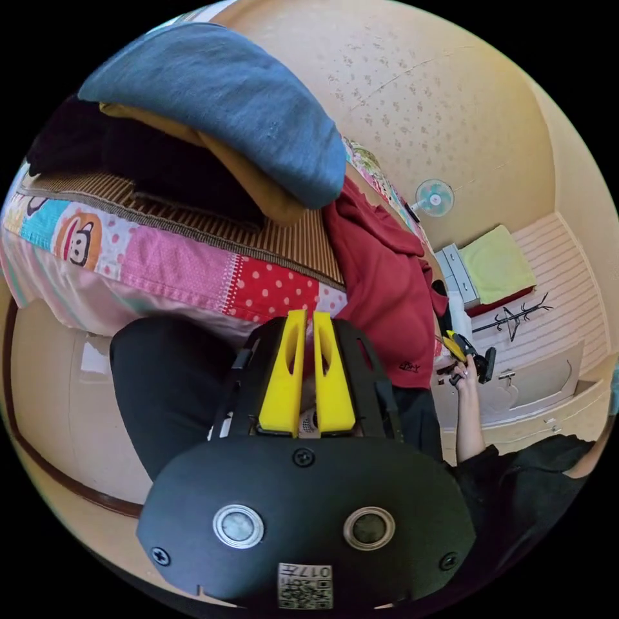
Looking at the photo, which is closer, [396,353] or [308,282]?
[308,282]

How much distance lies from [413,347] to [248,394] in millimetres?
485

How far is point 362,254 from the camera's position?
31.3 centimetres

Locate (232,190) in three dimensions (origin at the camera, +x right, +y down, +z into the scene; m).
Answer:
(-0.077, -0.122, 0.144)

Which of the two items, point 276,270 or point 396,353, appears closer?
point 276,270

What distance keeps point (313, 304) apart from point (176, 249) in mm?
181

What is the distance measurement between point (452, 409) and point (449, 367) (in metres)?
1.698

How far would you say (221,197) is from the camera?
0.490ft

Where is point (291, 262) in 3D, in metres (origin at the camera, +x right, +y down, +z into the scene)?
(-0.027, -0.070, 0.232)

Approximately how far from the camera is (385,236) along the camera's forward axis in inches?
18.84

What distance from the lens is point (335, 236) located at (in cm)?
31.0

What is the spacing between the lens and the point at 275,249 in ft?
0.744

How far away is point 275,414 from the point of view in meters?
0.063

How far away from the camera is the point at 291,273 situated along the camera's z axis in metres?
0.232

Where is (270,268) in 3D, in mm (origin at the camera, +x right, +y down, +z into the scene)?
(-50, -57, 216)

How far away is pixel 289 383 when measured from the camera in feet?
0.245

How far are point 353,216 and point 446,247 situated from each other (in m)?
2.556

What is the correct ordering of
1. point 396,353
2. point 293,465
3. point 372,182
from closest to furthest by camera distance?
1. point 293,465
2. point 396,353
3. point 372,182

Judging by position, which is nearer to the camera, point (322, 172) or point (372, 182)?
point (322, 172)

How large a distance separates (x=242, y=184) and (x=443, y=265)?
2.766 m

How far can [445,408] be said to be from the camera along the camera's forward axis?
6.218ft

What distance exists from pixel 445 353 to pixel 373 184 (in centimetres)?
108.0

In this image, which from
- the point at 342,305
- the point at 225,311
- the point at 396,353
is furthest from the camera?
the point at 396,353
